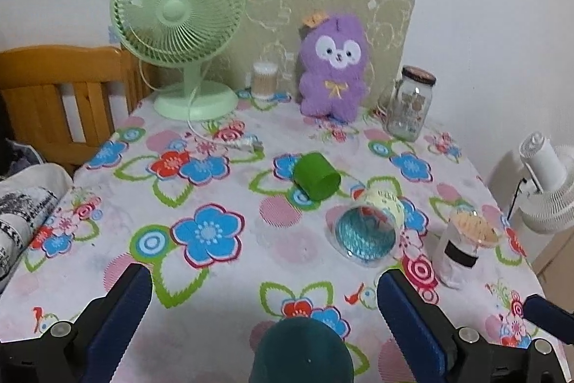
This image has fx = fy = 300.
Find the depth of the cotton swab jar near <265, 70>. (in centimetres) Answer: 60.5 centimetres
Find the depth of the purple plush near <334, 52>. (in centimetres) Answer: 53.5 centimetres
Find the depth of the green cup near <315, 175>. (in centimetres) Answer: 38.0 centimetres
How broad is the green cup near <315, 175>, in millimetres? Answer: 66 millimetres
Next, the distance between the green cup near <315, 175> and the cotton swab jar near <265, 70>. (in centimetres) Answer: 32.4 centimetres
